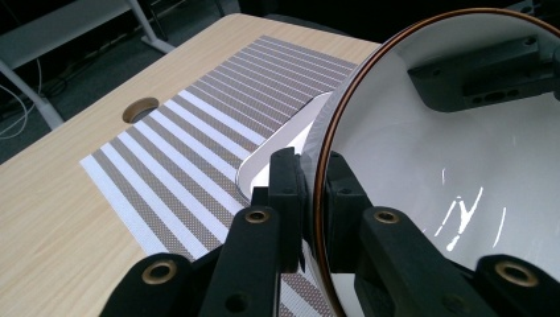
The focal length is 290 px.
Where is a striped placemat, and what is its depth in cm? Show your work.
Location: (161, 171)
Edge pixels: (123, 221), (349, 63)
Size in pixels = sqrt((349 - 123)^2 + (221 - 63)^2) = 276 px
Real size: about 30.0 cm
Depth = focal length * real size / size in pixels = 290 * 30.0 / 276 = 31.5 cm
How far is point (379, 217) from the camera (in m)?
0.070
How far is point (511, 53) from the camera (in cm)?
9.2
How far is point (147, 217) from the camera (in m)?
0.260
